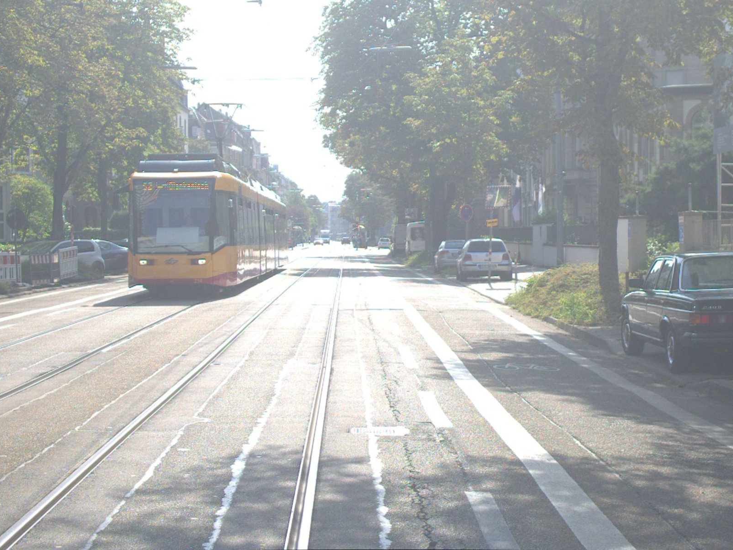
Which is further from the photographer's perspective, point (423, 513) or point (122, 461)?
point (122, 461)

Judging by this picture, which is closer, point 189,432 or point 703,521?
point 703,521

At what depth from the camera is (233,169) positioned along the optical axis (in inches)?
1490

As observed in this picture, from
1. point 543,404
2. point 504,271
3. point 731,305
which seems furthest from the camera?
point 504,271

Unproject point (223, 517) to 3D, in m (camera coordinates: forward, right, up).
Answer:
(8.37, -0.76, -1.28)

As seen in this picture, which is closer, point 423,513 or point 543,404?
point 423,513

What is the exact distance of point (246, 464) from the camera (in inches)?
401

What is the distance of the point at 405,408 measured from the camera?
13.5m

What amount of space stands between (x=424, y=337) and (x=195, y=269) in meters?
15.3

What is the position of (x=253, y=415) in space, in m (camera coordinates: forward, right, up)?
(12.76, -0.92, -1.13)

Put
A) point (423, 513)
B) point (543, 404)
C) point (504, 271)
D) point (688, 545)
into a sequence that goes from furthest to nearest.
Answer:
point (504, 271), point (543, 404), point (423, 513), point (688, 545)

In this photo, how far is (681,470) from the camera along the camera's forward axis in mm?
10292

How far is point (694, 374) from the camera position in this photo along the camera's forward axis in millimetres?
17943

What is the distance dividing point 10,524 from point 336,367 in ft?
32.6

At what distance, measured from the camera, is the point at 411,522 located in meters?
8.28

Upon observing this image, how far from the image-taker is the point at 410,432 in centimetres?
1168

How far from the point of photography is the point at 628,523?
8.34 m

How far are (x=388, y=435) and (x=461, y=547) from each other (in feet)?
13.2

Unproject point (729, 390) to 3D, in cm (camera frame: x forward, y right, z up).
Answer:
(1576, 365, -116)

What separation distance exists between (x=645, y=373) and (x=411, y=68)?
54273mm

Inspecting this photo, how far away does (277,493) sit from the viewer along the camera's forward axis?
355 inches

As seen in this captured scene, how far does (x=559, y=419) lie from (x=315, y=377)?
386 centimetres

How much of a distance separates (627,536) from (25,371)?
10.5m
